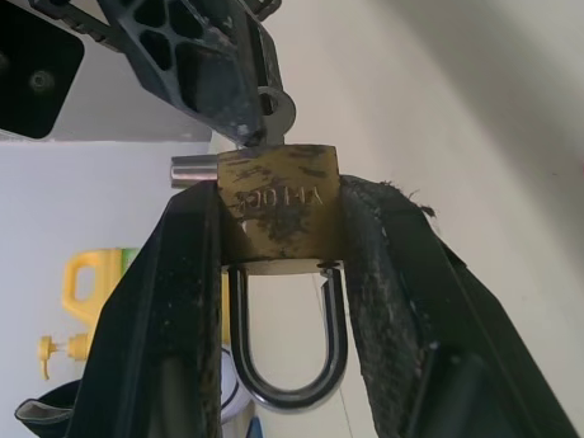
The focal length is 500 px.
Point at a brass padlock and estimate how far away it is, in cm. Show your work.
Location: (281, 193)
Edges: (277, 147), (294, 410)
Size in the image = √((294 − 277)² + (410 − 147)²) = 264 px
True size ≈ 4.9 cm
Distance from the camera = focal length × true size ÷ size in the image = 500 × 4.9 ÷ 264 = 9.3 cm
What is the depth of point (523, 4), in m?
0.157
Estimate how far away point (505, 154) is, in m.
0.167
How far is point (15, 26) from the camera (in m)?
0.157
